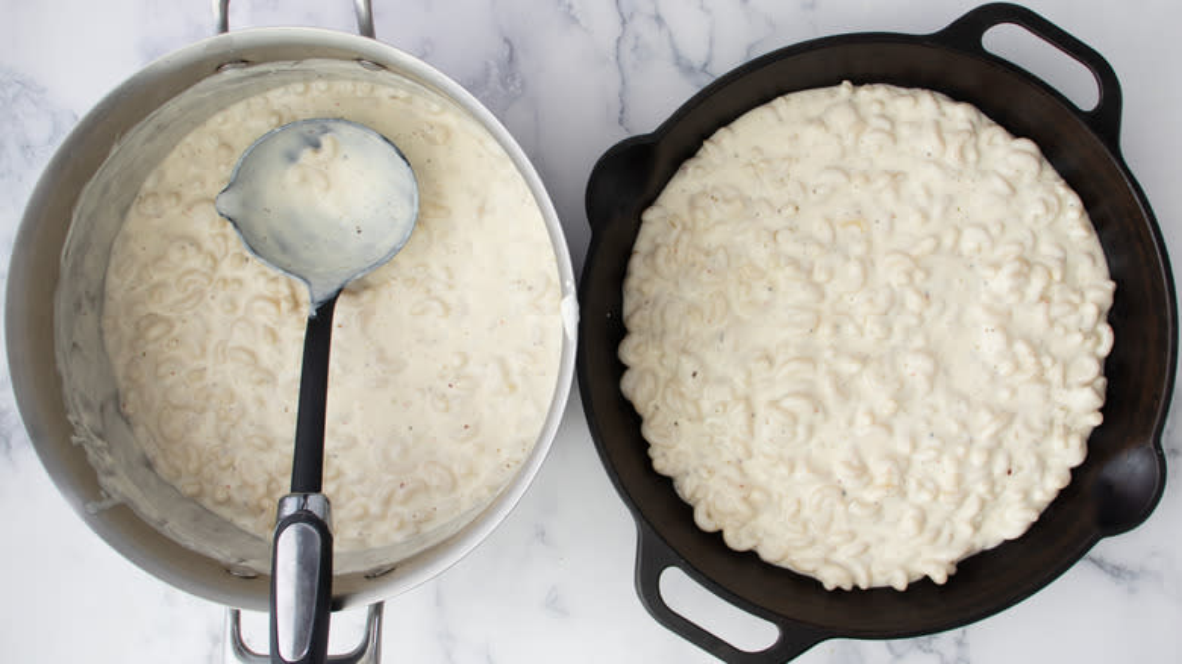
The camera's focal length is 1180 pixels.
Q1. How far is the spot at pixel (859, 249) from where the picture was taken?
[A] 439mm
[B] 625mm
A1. B

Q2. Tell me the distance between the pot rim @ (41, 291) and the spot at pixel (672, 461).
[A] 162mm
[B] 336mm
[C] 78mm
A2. B

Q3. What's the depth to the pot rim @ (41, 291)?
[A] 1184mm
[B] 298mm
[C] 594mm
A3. C

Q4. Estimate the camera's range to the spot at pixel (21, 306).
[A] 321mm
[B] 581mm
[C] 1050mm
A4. B

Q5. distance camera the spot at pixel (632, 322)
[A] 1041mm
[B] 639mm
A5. B

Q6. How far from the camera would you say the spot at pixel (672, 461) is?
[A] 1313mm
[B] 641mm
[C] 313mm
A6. B

